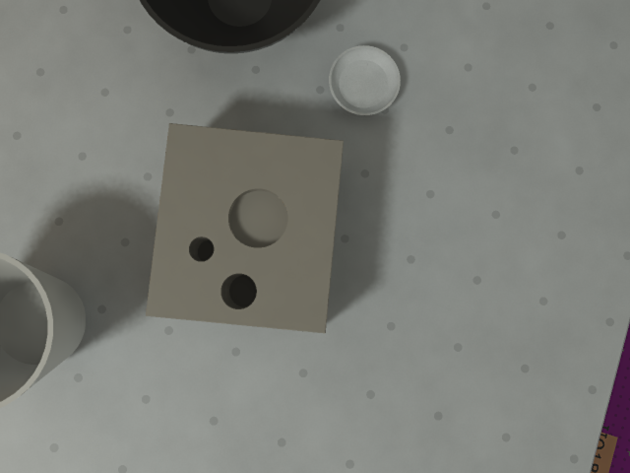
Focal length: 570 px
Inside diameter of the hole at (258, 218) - 3.6 cm
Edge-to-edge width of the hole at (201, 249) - 1.5 cm
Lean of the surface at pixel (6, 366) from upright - 10°
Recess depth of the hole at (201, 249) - 2.8 cm
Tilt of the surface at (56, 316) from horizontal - 82°
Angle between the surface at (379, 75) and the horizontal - 1°
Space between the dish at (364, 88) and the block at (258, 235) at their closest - 3.3 cm
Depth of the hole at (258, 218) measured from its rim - 0.8 cm
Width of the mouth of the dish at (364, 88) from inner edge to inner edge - 4.7 cm
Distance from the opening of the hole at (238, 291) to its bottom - 3.9 cm
